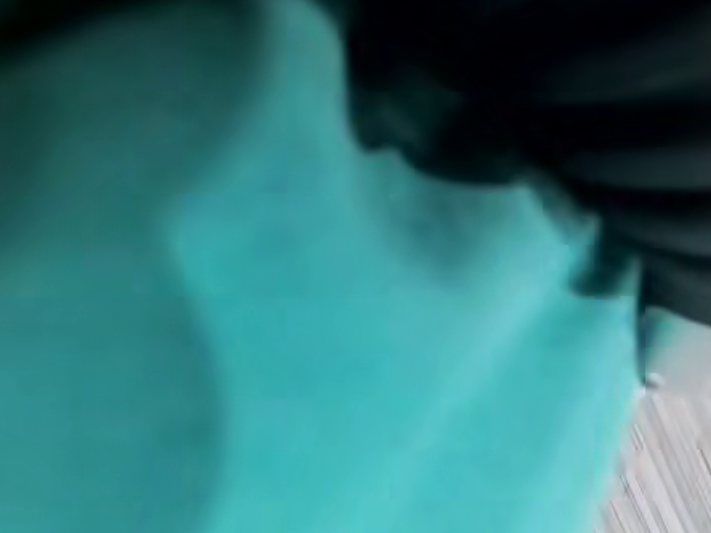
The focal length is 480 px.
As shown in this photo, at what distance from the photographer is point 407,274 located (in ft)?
0.250

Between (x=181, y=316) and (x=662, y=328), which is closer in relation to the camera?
(x=181, y=316)

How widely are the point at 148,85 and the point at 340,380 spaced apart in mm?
46

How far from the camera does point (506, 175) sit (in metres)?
0.081

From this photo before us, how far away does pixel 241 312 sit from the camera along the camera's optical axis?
6.5 cm

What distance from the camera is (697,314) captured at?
96mm

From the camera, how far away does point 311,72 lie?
7.0 cm

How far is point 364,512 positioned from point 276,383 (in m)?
0.025

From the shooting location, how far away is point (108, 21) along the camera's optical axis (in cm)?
6.6

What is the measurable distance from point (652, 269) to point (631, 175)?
1.13 inches

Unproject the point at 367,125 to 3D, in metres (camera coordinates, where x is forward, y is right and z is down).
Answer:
(0.074, 0.002, -0.021)

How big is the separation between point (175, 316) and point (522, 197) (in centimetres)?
5.8

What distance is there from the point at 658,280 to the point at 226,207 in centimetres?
8.3

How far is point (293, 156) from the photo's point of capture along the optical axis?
7.0 cm

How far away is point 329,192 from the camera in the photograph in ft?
0.235

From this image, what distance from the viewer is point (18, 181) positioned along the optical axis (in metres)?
0.059

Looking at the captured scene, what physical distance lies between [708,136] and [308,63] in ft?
0.185

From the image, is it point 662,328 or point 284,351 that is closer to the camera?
point 284,351

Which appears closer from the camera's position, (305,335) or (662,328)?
(305,335)

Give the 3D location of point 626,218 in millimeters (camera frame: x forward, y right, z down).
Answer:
(79, 47, -8)

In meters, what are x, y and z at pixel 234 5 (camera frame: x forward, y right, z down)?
(0.067, -0.016, -0.034)
